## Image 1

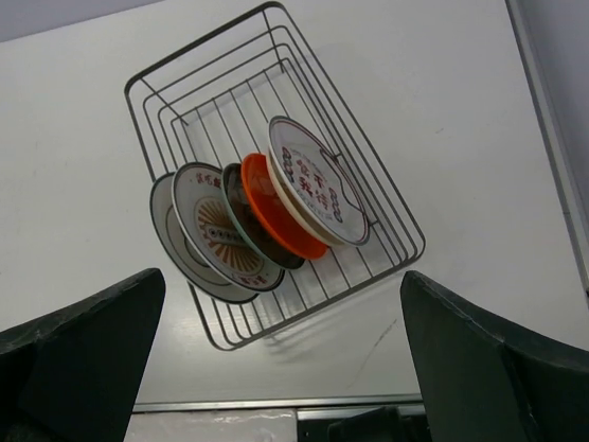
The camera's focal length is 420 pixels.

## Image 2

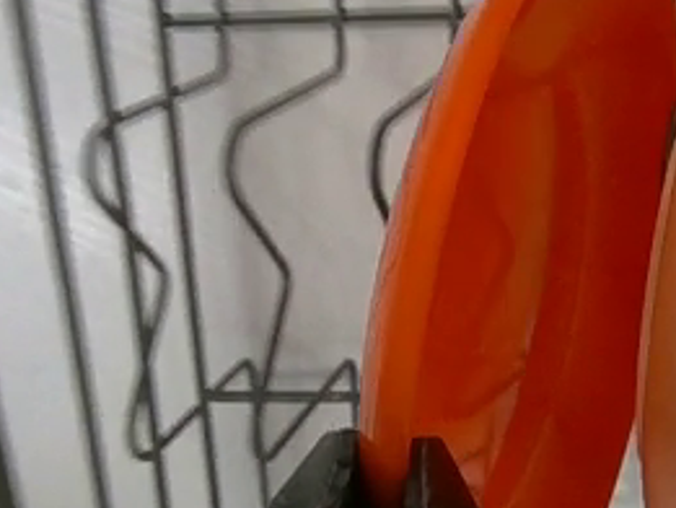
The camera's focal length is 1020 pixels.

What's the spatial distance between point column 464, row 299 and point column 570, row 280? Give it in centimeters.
~4 cm
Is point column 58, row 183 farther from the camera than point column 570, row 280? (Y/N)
Y
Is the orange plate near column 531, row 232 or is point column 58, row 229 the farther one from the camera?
Point column 58, row 229
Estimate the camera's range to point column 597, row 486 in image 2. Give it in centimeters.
~22 cm
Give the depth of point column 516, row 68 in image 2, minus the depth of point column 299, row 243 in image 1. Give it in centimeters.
-27 cm
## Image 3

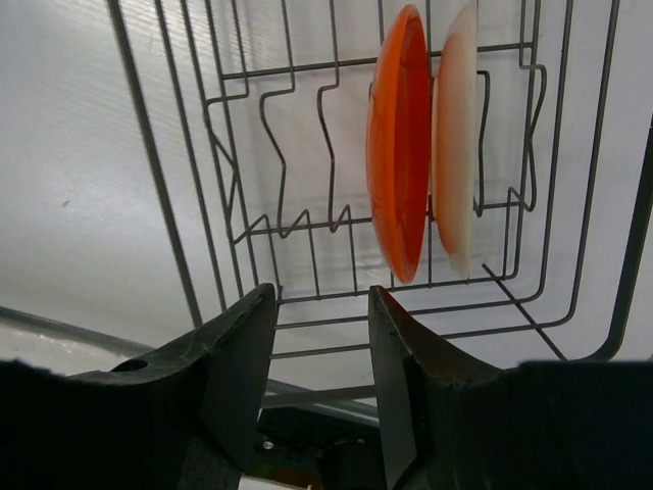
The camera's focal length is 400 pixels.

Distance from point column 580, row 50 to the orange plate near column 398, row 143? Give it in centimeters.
~20 cm
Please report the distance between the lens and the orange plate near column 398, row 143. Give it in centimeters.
~17 cm
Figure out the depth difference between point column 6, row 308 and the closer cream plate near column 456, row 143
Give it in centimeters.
~16 cm
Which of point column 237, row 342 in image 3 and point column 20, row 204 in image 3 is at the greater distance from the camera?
Point column 20, row 204 in image 3
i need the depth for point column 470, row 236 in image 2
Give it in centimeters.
~18 cm
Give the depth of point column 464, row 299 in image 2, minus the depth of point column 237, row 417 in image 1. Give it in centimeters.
-32 cm
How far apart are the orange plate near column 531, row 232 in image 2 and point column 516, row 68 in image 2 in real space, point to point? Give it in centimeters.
~4 cm
